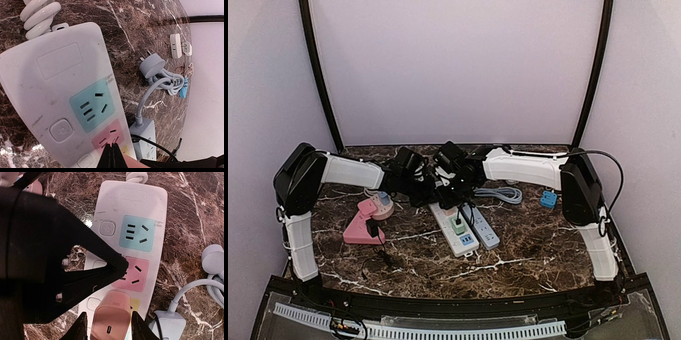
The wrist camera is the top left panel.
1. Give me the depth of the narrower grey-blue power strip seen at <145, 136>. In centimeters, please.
About 16.4 cm.
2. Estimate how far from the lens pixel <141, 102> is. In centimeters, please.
About 15.8 cm.
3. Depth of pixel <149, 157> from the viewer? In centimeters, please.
About 19.3 cm.
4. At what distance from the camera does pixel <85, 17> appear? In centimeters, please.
About 10.7 cm.
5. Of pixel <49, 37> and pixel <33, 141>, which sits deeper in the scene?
Pixel <33, 141>.
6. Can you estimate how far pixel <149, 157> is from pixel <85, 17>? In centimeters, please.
About 24.8 cm.
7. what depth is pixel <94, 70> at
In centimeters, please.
About 8.6 cm.
